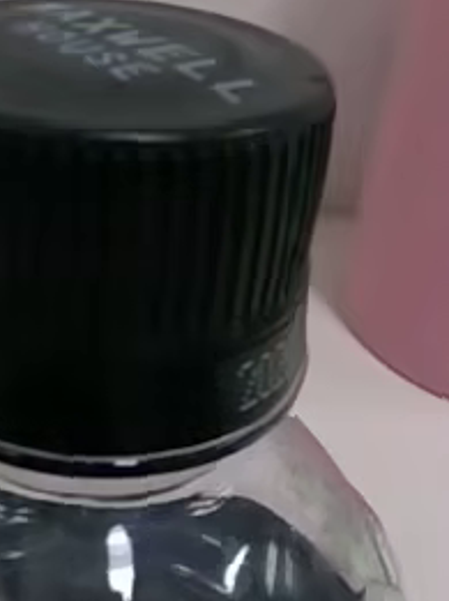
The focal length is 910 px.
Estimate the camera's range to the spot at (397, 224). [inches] 14.2 in.
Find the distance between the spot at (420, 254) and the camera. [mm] 353 mm.
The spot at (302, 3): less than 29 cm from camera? No.
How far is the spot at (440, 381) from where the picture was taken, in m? 0.362 m.
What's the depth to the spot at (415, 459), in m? 0.329 m.
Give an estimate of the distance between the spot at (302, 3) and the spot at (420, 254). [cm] 14.6 cm.
